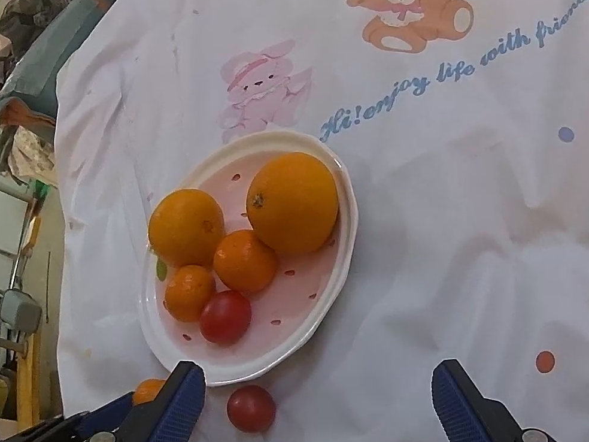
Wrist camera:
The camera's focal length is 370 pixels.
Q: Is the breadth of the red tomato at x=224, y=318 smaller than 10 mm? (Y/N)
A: N.
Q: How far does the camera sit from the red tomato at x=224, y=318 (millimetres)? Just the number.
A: 241
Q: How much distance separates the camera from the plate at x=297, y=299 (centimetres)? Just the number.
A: 24.2
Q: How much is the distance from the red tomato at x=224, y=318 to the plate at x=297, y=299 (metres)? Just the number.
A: 0.051
